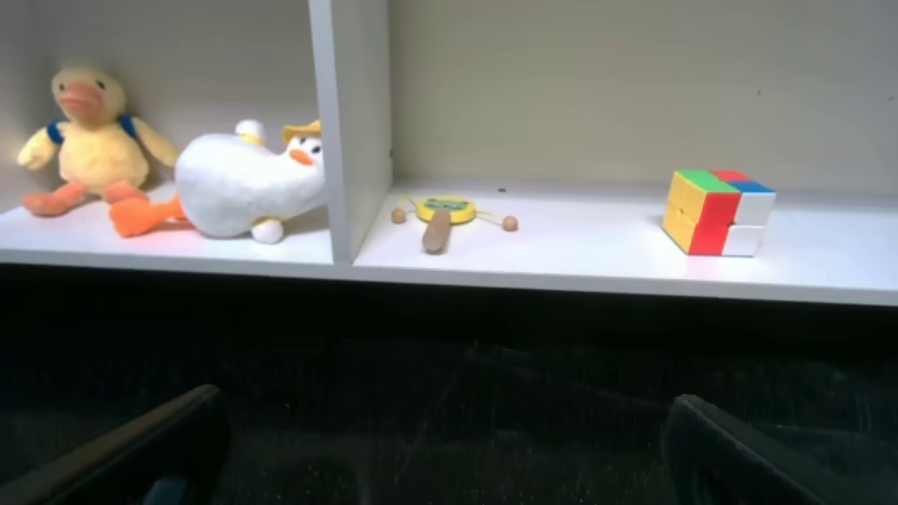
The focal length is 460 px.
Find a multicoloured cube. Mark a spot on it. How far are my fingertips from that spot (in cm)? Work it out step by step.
Where the fingertips would meet: at (447, 398), depth ~ 9.9 cm
Multicoloured cube: at (719, 202), depth ~ 31.7 cm
Ahead = object depth - fingertip depth = 31.7 - 9.9 = 21.8 cm
Right of the fingertips ~ 18.9 cm
Down from the fingertips ~ -6.8 cm
Total distance = sqrt(ahead**2 + right**2 + down**2) = sqrt(21.8**2 + 18.9**2 + (-6.8)**2) = 29.6 cm
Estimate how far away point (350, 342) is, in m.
0.382
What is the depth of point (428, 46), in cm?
41.4
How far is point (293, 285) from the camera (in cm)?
46.5
